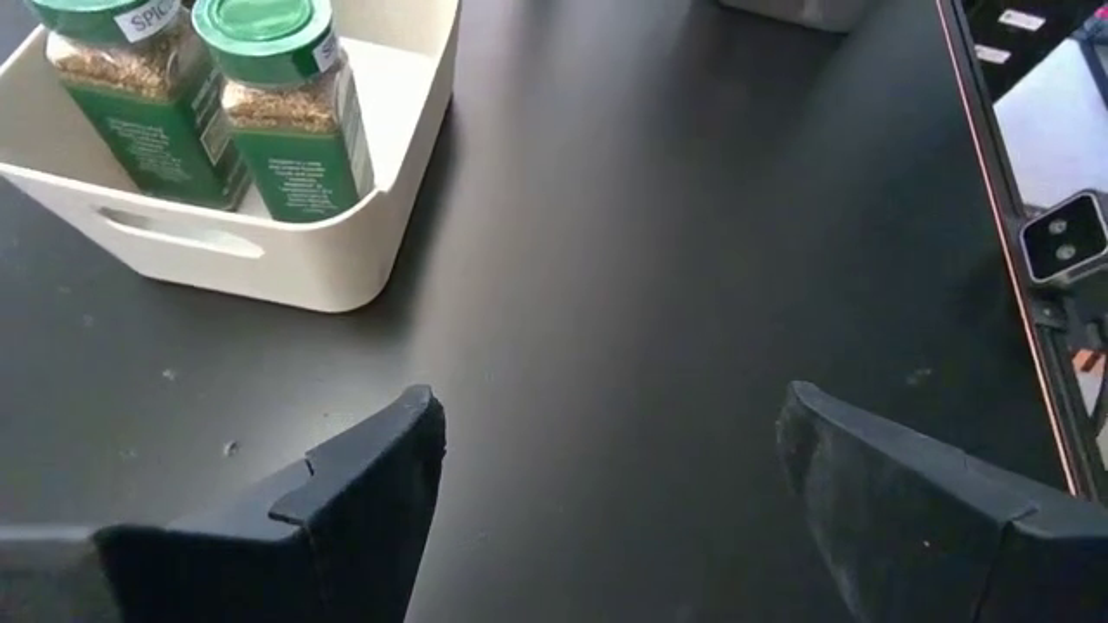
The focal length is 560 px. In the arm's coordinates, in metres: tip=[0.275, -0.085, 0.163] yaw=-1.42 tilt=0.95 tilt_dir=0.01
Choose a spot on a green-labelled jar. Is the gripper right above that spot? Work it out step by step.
Green-labelled jar: at (289, 94)
Going straight down, the gripper lands at: (514, 559)
Error right in the image ≈ -0.102 m
Error up in the image ≈ 0.134 m
Image right, in the arm's axes = (cos(yaw), sin(yaw)) = (cos(-1.42), sin(-1.42)) = (0.150, -0.989)
Image up, in the arm's axes = (-sin(yaw), cos(yaw)) = (0.989, 0.150)
Move = error right · image right + error up · image up = -0.102 · (0.150, -0.989) + 0.134 · (0.989, 0.150) = (0.117, 0.121) m
Goal = tip + move = (0.275, -0.085) + (0.117, 0.121) = (0.392, 0.036) m
Length of the move = √(0.117² + 0.121²) = 0.168 m
Lined up (within 0.02 m)? 0.168 ≥ 0.02, so no
